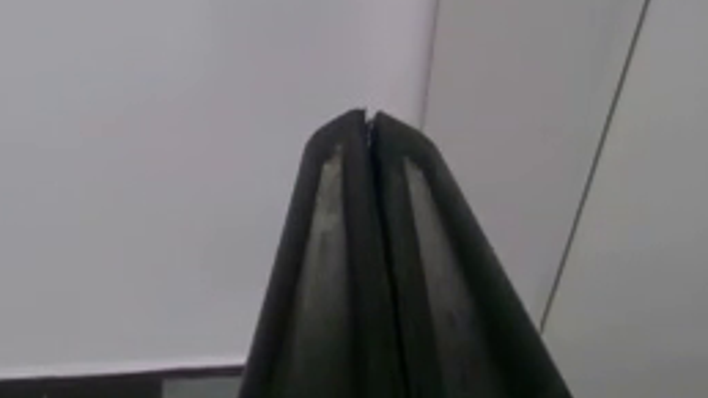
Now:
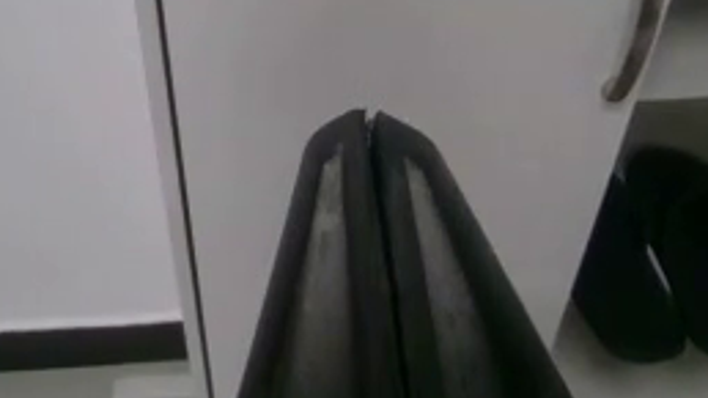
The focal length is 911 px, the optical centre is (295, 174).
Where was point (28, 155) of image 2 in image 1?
[239, 192]
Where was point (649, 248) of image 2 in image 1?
out of view
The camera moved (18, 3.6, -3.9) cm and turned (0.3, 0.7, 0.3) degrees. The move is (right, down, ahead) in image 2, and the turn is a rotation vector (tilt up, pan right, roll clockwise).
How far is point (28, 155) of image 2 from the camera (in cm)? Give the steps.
Same point in image 1: (239, 192)
Lens distortion: small
Corrected for the turn = (239, 192) rotated by (-0.3, -0.7, -0.3) degrees = (228, 197)
Disparity in x = 228 - 28 = 200 px
Pixels from centre = 228 - 295 = -67 px
Depth = (focal length * move right - pixels from centre * move ahead) / disparity = (911 * 18 - (-67) * (-3.9)) / 200 = (16398 - 261.3) / 200 = 16136.7 / 200 = 80.7 cm
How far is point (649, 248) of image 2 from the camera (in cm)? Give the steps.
Same point in image 1: out of view, so can't triangulate
Estimated depth ~ 72.3 cm
